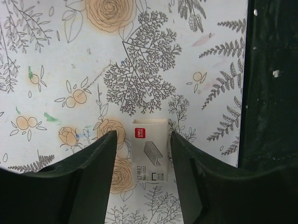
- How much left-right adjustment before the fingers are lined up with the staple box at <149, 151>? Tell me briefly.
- From here, 5 millimeters right.
